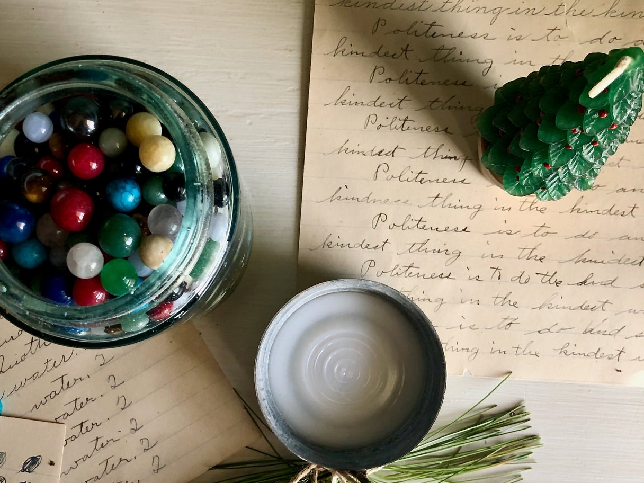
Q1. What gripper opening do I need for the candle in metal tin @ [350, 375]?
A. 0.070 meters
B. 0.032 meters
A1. A. 0.070 meters

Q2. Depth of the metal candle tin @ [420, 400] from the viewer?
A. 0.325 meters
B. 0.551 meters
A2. A. 0.325 meters

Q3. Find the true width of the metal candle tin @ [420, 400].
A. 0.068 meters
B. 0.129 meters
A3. A. 0.068 meters

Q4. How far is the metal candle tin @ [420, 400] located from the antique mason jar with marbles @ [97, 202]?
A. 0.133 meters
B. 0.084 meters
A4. A. 0.133 meters

